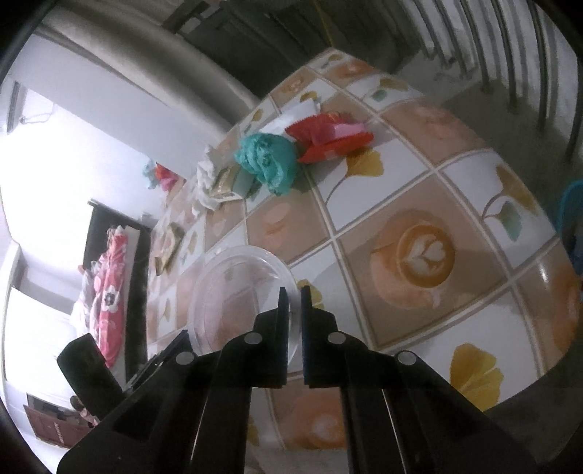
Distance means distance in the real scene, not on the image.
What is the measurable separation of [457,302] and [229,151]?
439 mm

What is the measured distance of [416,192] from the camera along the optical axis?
15.0 cm

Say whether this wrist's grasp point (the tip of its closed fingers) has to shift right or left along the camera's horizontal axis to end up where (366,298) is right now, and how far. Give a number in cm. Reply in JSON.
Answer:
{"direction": "right", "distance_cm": 4.8}

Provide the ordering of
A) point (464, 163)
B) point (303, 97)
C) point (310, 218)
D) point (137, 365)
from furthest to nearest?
point (137, 365), point (303, 97), point (310, 218), point (464, 163)

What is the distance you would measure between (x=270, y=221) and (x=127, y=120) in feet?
3.065

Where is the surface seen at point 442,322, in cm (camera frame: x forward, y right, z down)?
(10.8, 8.9, 5.0)

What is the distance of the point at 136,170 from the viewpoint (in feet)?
4.497

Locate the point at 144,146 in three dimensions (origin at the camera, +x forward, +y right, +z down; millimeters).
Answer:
(787, -684, -420)

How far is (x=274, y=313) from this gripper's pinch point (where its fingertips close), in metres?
0.035

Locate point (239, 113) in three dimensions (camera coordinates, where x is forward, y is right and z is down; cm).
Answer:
(75.5, -21.9, -48.6)

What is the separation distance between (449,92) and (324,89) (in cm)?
73.0

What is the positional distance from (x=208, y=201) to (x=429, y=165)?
31.5 centimetres

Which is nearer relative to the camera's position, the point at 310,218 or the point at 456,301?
the point at 456,301

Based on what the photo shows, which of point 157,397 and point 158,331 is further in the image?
point 158,331

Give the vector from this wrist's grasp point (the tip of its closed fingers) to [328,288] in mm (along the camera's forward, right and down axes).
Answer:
(43, 25, 2)

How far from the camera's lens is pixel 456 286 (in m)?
0.111

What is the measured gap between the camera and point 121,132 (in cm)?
68.7

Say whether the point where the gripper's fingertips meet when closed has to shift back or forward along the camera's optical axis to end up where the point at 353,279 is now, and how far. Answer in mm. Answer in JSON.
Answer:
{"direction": "forward", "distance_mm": 32}

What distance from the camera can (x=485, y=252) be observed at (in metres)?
0.104

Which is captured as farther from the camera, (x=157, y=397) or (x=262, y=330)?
(x=262, y=330)

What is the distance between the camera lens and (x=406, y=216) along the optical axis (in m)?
0.150

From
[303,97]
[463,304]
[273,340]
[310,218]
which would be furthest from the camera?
[303,97]

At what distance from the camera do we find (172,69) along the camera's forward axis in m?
0.555

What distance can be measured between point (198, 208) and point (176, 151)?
26.93 inches

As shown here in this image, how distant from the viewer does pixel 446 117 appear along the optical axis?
15.1 cm

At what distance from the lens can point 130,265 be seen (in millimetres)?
1657

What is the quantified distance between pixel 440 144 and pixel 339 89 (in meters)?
0.184
